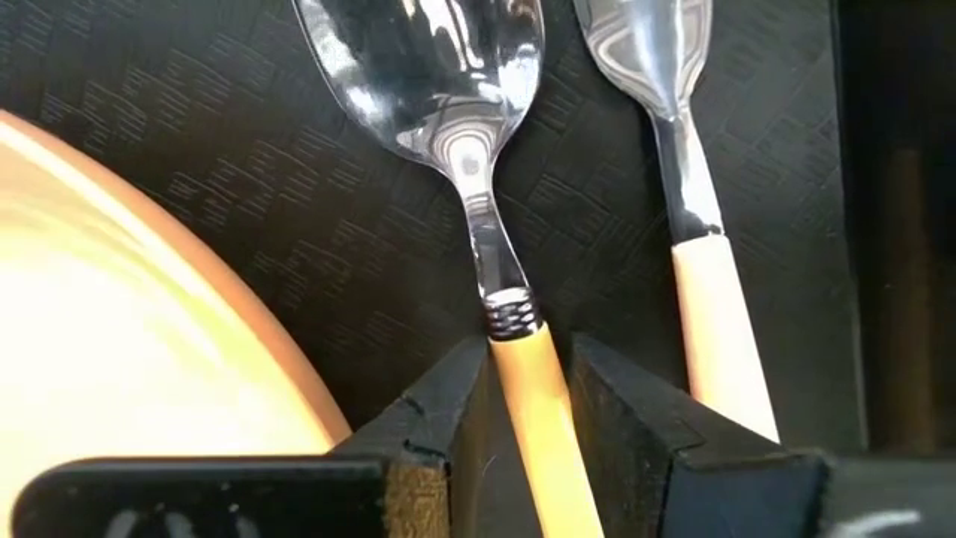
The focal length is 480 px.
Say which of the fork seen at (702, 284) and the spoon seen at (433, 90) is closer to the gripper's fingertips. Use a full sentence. Given the fork seen at (702, 284) and the spoon seen at (433, 90), the closer one to the gripper is the fork.
